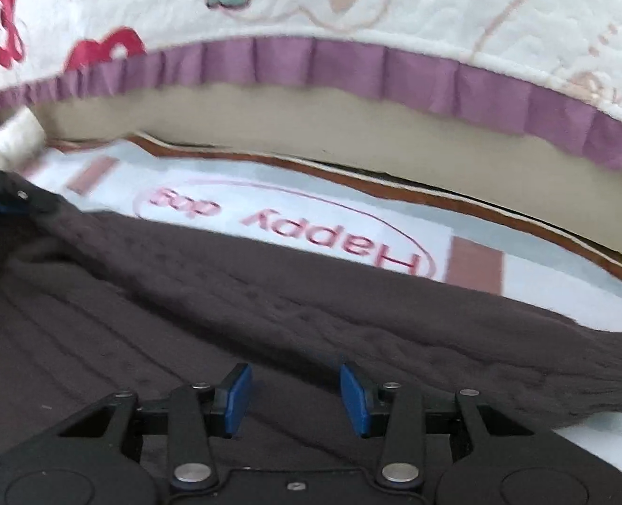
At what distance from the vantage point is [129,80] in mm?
325

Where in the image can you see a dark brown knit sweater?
[216,305]

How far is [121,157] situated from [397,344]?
0.386 meters

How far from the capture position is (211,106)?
32.4 centimetres

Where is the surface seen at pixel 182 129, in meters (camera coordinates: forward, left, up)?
(0.356, 0.146, 0.146)

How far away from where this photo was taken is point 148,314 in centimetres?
16.7

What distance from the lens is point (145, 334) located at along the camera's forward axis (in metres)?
0.158

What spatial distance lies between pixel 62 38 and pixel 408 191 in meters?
0.484

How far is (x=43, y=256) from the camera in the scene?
212mm

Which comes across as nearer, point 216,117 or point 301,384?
point 301,384

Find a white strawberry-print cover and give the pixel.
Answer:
(442,7)

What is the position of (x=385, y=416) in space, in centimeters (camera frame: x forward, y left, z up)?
(8.2, -2.0, -4.3)

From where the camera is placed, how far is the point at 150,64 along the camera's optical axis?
30.4cm

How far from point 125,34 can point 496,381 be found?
1.480 feet

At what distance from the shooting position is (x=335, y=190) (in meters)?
0.299

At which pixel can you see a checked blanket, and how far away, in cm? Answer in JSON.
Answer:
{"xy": [536, 266], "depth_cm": 23.0}

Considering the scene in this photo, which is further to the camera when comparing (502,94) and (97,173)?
(97,173)

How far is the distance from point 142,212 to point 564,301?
1.215 ft

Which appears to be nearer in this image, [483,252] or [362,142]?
[483,252]

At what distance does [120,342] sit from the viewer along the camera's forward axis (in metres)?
0.155
